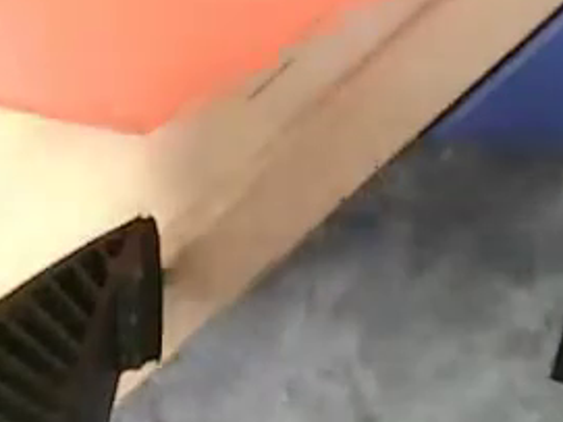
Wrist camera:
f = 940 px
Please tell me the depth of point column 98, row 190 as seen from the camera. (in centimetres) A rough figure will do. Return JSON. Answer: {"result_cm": 13}
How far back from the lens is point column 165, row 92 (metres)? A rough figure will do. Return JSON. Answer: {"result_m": 0.13}
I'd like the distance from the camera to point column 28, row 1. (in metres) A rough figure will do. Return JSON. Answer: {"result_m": 0.12}
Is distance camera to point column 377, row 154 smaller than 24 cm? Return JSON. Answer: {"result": true}
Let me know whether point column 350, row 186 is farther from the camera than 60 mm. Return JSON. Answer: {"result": true}
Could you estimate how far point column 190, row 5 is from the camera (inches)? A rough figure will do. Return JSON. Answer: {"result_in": 5}
